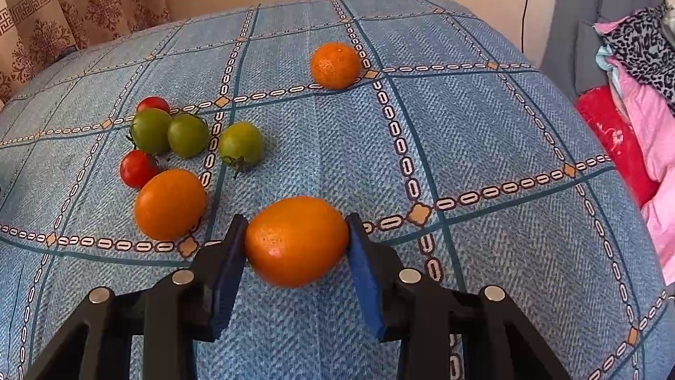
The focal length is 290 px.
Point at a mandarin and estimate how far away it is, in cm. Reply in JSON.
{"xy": [336, 64], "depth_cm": 20.7}
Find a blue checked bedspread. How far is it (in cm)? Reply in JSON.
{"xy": [464, 128], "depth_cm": 17.3}
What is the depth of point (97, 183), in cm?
18.9
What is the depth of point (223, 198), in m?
0.169
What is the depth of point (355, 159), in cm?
17.5
